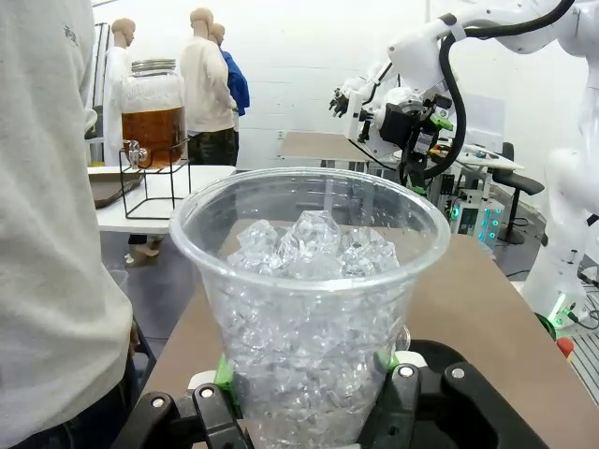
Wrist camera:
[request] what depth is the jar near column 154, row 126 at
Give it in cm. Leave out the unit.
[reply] 67.1
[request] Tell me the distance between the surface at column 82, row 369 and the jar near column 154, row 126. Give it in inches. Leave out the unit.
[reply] 21.3
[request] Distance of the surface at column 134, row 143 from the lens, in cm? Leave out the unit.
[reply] 66.8
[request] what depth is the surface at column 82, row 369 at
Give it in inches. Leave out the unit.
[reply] 11.4
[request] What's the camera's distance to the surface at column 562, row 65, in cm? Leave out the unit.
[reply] 222.3
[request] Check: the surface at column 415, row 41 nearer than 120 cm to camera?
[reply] Yes.
